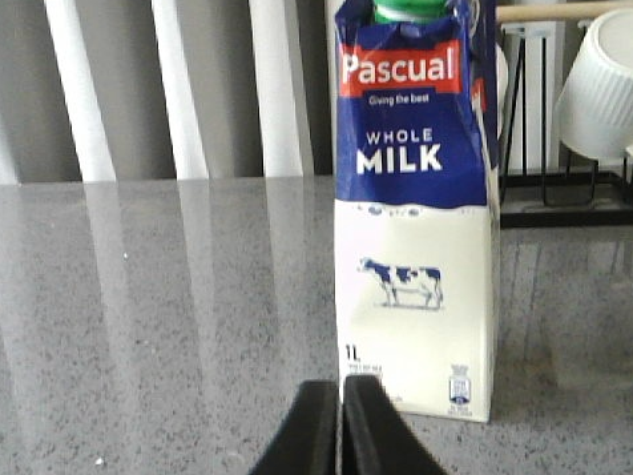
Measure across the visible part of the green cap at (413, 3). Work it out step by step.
Real size ~ 2.8 cm
Edges: (375, 3), (444, 3)
Size in pixels = 444 - 375 = 69 px
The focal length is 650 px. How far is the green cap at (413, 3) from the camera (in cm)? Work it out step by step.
Depth = focal length * real size / size in pixels = 650 * 2.8 / 69 = 26.4 cm
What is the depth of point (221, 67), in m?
0.762
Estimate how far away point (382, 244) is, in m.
0.286
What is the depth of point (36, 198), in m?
0.732
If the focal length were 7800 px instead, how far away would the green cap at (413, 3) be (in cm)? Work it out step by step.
Depth = focal length * real size / size in pixels = 7800 * 2.8 / 69 = 316.5 cm
